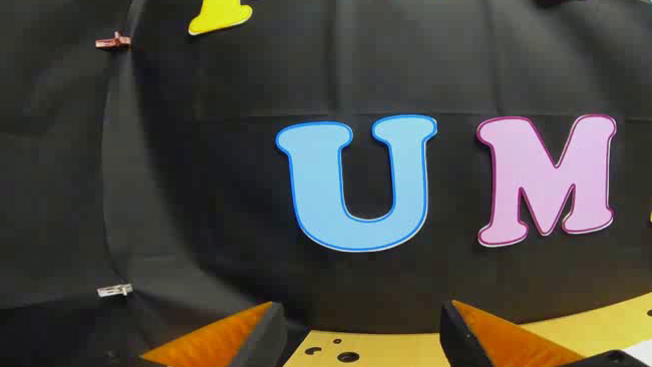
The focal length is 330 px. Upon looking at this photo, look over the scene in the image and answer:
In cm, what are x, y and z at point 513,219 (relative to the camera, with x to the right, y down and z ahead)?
(40.1, 9.5, 60.7)

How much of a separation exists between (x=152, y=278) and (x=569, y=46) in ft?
4.186

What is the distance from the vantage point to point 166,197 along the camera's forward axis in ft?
2.545

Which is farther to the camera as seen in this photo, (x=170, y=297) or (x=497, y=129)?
(x=170, y=297)

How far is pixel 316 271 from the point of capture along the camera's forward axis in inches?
29.04

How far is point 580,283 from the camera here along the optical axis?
603 millimetres

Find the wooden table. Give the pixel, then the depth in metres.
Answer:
[609, 322], 0.551 metres

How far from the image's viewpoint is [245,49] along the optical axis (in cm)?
69.0

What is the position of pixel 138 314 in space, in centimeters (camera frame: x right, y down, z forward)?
(-54.8, 42.9, 73.9)

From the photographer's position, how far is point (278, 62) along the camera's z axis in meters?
0.674

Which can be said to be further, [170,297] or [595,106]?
[170,297]

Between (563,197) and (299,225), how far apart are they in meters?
0.607

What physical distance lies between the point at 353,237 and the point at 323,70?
0.414 m

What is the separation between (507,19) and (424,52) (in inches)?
9.35

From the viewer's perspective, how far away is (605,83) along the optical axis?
51.9cm

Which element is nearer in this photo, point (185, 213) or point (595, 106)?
point (595, 106)

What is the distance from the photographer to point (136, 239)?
2.508 ft

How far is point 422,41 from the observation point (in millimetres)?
607
